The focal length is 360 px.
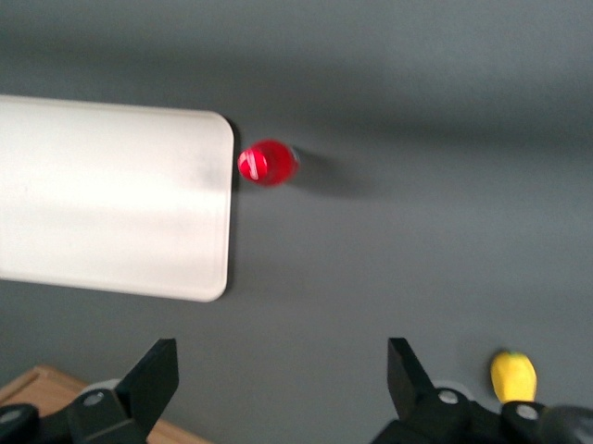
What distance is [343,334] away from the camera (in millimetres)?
524

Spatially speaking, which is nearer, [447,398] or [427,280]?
[447,398]

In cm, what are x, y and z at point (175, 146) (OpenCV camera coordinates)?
(-17.3, -10.5, 49.1)

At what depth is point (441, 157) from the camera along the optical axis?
0.478m

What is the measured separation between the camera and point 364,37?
0.458 m

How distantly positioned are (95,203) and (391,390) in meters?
0.510

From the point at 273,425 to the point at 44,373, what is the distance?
1.208ft

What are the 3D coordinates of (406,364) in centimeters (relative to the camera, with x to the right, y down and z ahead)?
(3.4, 4.5, 11.3)

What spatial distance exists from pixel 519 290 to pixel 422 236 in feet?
0.526

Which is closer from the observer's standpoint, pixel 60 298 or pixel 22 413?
pixel 22 413

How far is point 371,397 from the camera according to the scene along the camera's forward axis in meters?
0.538

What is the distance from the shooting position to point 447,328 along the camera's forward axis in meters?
0.515

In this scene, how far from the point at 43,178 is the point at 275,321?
39.3 centimetres

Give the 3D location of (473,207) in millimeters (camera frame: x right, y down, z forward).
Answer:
(236, -20, 486)

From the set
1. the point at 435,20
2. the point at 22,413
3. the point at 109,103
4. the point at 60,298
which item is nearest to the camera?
the point at 22,413

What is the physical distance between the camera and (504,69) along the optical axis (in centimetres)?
45.7

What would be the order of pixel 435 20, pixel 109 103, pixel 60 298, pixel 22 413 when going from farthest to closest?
pixel 60 298, pixel 109 103, pixel 435 20, pixel 22 413

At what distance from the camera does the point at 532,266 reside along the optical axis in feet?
1.626

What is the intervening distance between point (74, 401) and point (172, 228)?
43.3 cm

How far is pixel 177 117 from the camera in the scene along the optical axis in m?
0.485

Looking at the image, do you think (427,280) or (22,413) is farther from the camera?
(427,280)

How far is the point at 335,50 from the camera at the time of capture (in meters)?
0.462

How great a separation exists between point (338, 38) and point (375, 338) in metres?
0.418
